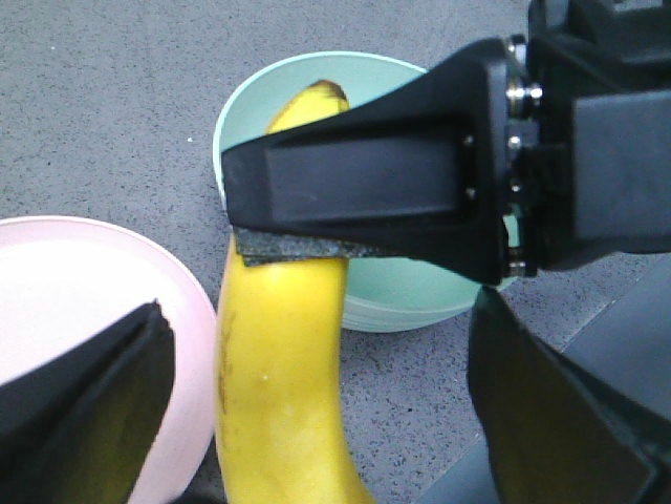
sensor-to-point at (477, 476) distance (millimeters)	301
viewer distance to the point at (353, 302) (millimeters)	244
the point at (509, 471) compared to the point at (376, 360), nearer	point at (509, 471)
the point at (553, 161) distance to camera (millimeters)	91
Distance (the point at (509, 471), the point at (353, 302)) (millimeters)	148
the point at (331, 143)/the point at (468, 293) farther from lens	point at (468, 293)
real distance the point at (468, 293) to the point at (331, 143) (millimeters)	198
